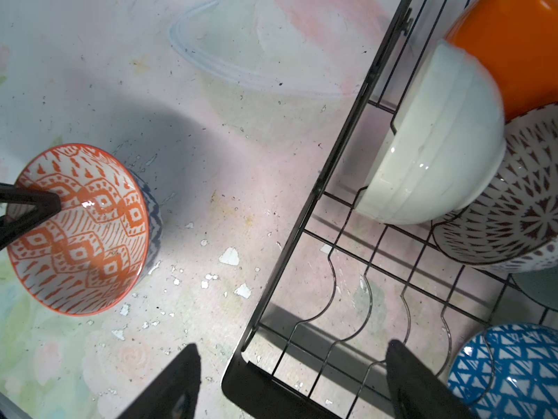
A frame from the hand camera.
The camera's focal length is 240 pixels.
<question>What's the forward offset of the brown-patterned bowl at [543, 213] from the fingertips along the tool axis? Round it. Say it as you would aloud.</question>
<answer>four inches</answer>
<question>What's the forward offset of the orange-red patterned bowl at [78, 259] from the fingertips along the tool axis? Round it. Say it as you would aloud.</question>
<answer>four inches</answer>
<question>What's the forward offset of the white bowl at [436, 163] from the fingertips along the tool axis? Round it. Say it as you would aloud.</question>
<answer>three inches</answer>
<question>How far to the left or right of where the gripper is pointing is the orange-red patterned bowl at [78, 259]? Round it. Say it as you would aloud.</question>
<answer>left seven inches</answer>
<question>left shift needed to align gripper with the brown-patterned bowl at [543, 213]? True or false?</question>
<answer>false</answer>
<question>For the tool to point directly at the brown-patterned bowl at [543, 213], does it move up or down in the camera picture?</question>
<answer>up</answer>
